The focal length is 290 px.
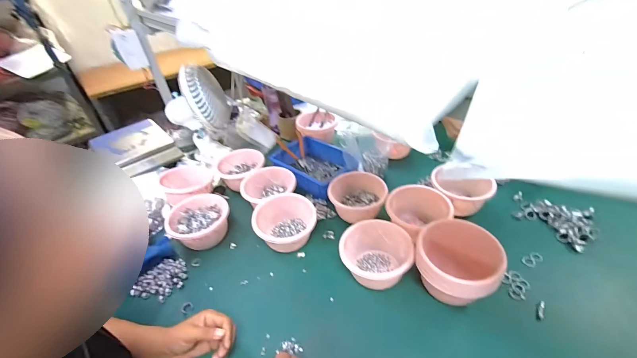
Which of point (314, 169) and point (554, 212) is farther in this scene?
point (314, 169)

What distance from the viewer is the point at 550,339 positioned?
516 mm

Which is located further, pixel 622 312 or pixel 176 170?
pixel 176 170

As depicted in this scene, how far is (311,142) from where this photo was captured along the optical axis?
101.9 cm

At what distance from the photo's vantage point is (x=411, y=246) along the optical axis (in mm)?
595

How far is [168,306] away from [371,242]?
464 mm

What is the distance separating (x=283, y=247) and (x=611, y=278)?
0.700 m

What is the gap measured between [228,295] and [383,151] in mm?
552

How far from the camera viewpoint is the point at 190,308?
0.614m

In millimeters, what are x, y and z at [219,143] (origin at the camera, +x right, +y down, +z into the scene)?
(-363, -131, 1047)

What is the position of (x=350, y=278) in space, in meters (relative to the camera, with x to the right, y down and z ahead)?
(0.070, 0.218, 0.627)

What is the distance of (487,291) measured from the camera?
49.0 centimetres

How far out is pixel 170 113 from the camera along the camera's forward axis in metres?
0.934

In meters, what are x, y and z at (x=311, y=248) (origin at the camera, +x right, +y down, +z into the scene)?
(-0.017, 0.172, 0.711)

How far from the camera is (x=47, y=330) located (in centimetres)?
23.4

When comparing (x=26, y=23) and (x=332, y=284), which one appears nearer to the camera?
(x=332, y=284)

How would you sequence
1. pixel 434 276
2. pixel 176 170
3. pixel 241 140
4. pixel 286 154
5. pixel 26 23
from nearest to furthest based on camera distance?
pixel 434 276
pixel 176 170
pixel 286 154
pixel 241 140
pixel 26 23

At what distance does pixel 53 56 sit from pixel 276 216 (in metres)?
1.805

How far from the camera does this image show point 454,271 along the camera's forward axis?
597 mm

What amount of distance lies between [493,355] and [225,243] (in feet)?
2.015

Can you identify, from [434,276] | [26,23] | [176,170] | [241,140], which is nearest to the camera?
[434,276]

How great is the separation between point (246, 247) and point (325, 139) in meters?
0.456

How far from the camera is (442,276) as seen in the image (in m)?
0.504
